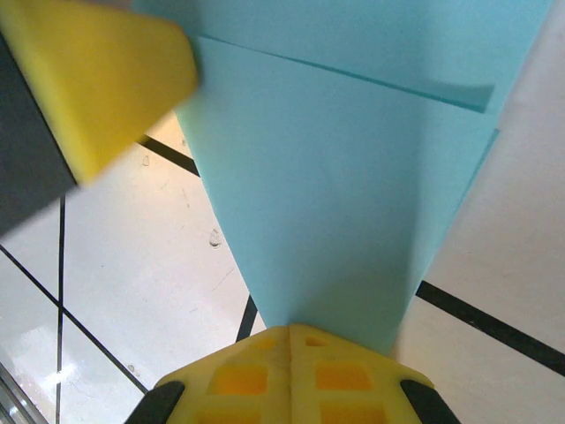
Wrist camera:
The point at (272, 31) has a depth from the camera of 0.077 metres.
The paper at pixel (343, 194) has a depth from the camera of 0.075 metres.
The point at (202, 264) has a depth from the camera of 0.108 metres.
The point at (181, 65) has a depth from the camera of 0.082 metres.
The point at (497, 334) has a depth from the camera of 0.067 metres.
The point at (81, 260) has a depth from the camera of 0.147 metres.
